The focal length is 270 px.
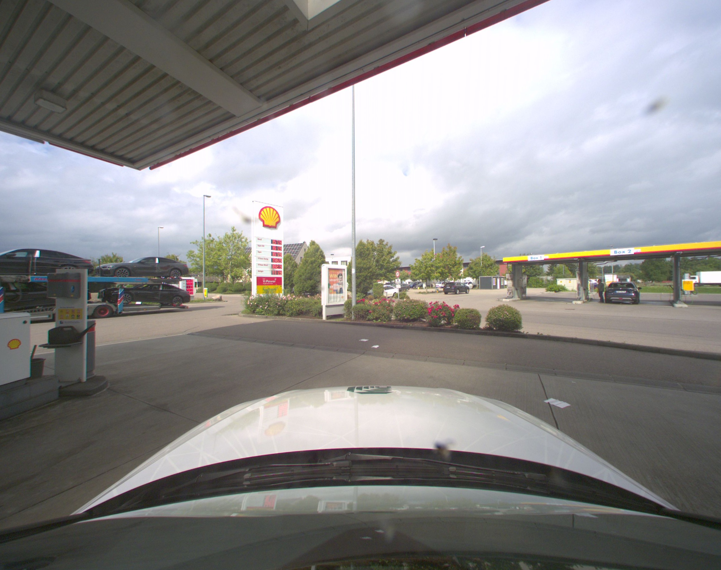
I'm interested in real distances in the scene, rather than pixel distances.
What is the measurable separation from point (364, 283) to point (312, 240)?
11.6m

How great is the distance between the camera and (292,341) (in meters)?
7.85

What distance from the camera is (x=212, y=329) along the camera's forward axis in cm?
1075

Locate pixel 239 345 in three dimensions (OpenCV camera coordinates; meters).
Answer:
(-3.57, 1.72, 7.60)

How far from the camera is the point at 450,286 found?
116 ft

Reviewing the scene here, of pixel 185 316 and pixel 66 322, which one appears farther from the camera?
pixel 185 316

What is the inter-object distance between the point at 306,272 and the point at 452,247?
23071 mm

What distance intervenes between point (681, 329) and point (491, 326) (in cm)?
708

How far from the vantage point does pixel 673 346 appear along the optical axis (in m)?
7.06

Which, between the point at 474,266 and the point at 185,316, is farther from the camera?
the point at 474,266

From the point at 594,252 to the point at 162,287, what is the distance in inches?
1159

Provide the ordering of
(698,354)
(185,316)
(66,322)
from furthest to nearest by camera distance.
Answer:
(185,316) > (698,354) > (66,322)

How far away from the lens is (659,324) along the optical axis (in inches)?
413

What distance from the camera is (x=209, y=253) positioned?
225ft

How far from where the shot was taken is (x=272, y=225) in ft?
58.3

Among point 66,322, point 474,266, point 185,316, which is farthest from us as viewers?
point 474,266

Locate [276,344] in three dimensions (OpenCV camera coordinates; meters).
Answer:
(-2.54, 1.72, 7.66)

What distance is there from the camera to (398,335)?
330 inches

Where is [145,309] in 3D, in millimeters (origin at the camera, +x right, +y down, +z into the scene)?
(-13687, 1580, 16747)

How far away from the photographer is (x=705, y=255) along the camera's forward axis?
16668 mm

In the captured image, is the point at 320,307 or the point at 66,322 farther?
the point at 320,307

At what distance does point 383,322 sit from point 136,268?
16251mm

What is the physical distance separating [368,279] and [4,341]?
24.0 m
